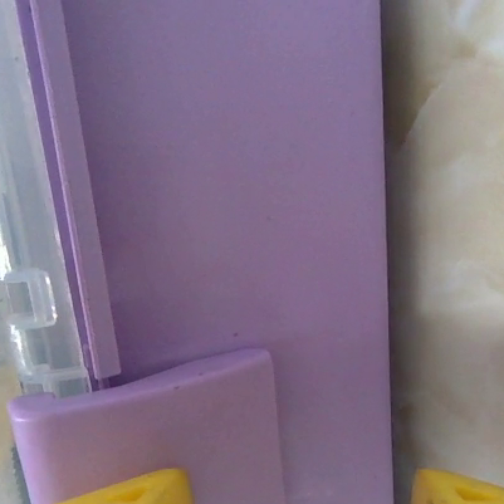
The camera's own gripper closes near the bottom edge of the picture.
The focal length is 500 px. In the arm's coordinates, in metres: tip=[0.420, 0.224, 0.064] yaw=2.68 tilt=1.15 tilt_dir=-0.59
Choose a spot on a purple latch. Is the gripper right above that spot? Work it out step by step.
Purple latch: pixel (152, 464)
Spot straight below the gripper: (495, 430)
Error right in the image ≈ -0.010 m
Error up in the image ≈ 0.009 m, after correcting for the viewing angle (in raw pixels, the point is below the landing spot)
Image right, in the arm's axes = (cos(yaw), sin(yaw)) = (cos(2.68), sin(2.68)) = (-0.895, 0.445)
Image up, in the arm's axes = (-sin(yaw), cos(yaw)) = (-0.445, -0.895)
Move = error right × image right + error up × image up = -0.010 × (-0.895, 0.445) + 0.009 × (-0.445, -0.895) = (0.005, -0.013) m
Target = tip + move = (0.420, 0.224) + (0.005, -0.013) = (0.425, 0.211) m
Length of the move = √(0.005² + (-0.013)²) = 0.014 m
Lined up (within 0.02 m)? 0.014 < 0.02, so yes
